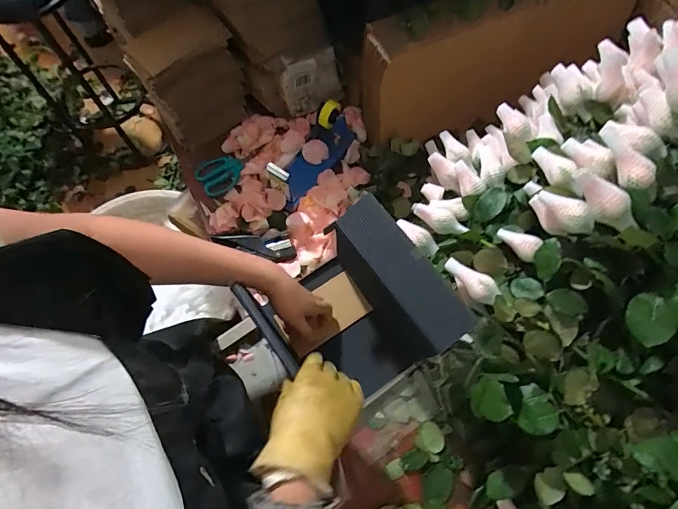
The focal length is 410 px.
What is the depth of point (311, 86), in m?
0.76
